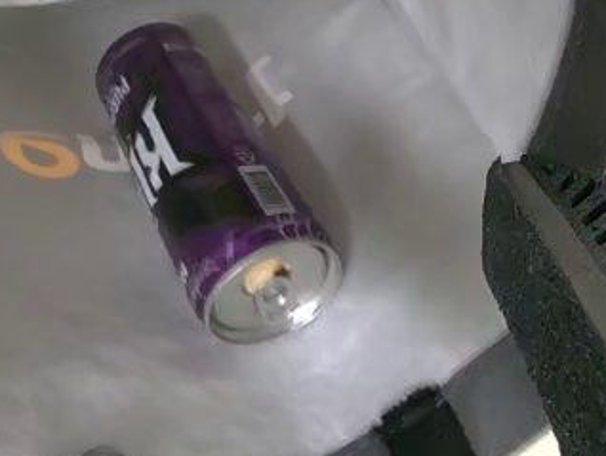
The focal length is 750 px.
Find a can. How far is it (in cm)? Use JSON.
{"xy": [218, 184], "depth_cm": 28.0}
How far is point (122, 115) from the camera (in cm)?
33.7
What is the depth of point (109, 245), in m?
0.307
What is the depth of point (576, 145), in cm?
16.8
